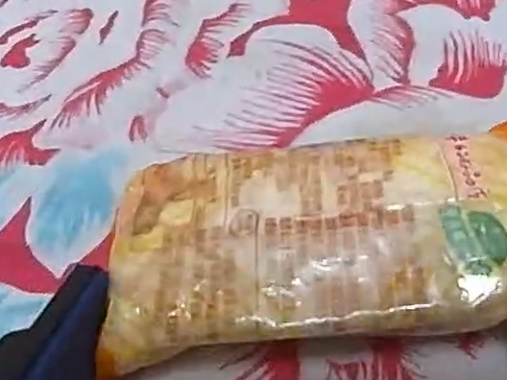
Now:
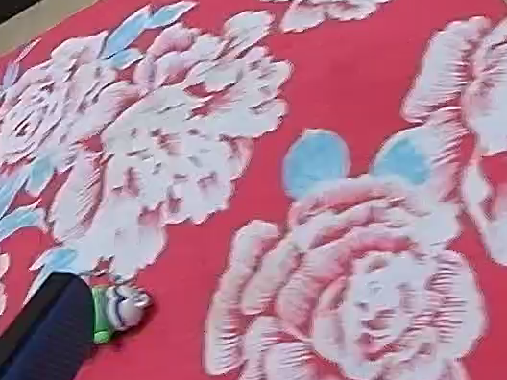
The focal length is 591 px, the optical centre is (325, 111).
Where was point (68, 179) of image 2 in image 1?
hidden
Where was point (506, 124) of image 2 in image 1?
out of view
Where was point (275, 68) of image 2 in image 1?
out of view
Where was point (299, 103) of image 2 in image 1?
out of view
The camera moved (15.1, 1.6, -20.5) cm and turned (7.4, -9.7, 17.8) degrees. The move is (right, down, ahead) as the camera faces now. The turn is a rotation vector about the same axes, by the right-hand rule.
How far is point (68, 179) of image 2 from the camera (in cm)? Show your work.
Same point in image 1: hidden, so can't triangulate
Depth ≈ 32.3 cm
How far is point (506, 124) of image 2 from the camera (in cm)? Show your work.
Same point in image 1: out of view, so can't triangulate
Depth ≈ 24.5 cm
